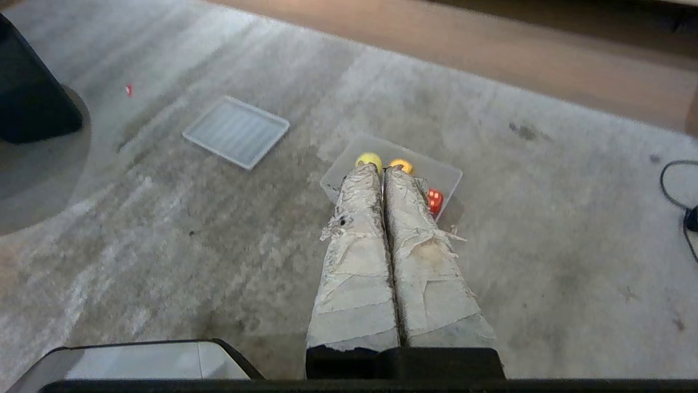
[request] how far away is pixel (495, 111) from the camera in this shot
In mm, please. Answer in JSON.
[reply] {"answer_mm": 958}
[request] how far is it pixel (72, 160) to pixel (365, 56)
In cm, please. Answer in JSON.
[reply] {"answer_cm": 93.1}
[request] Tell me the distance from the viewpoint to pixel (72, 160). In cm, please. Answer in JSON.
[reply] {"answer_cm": 103.2}
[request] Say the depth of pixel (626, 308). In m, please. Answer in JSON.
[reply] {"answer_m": 0.662}
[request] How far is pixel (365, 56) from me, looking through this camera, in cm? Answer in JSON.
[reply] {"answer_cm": 114.8}
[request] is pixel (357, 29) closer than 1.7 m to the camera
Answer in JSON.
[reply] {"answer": true}
